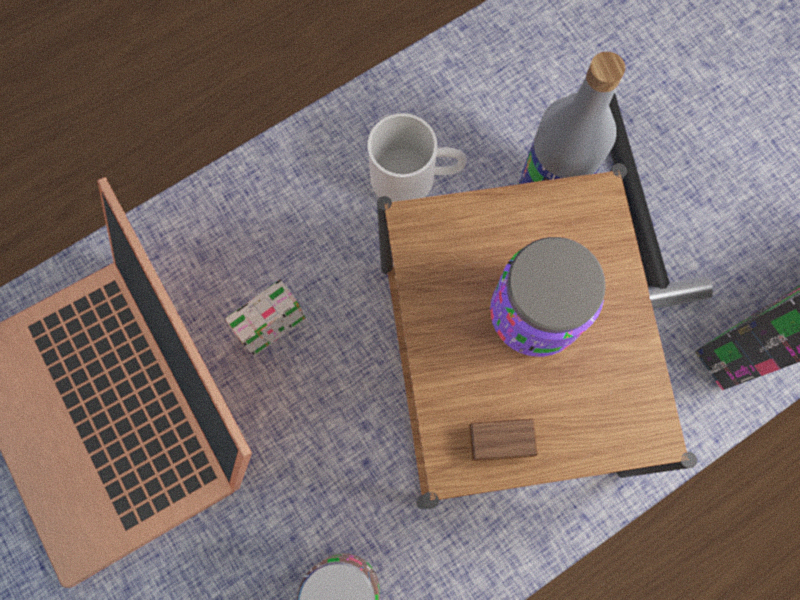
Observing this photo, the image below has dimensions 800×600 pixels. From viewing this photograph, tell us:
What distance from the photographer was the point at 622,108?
39.38 inches

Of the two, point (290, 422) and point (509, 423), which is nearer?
point (509, 423)

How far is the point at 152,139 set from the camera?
79.31 inches

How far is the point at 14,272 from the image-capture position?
192.1 cm

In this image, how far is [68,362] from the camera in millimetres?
900

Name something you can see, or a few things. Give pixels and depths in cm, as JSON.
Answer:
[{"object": "laptop", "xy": [111, 413], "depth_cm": 88.5}, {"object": "box", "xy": [266, 317], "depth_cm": 85.6}]

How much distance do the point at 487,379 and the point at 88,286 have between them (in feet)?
1.650

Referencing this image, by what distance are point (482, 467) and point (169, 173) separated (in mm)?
1535

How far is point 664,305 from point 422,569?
0.406m

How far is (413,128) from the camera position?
92.2 cm

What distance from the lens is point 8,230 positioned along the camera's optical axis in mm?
1949

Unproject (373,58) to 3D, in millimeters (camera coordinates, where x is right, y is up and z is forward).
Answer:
(-70, 635, 2078)

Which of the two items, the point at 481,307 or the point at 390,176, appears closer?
the point at 481,307

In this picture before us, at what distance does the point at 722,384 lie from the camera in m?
0.899

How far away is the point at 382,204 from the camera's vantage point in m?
0.743

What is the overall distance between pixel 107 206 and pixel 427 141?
0.365 meters

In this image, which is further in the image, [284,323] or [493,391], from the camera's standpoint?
[284,323]

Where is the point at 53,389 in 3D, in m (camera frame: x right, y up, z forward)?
(-0.392, -0.101, 0.893)
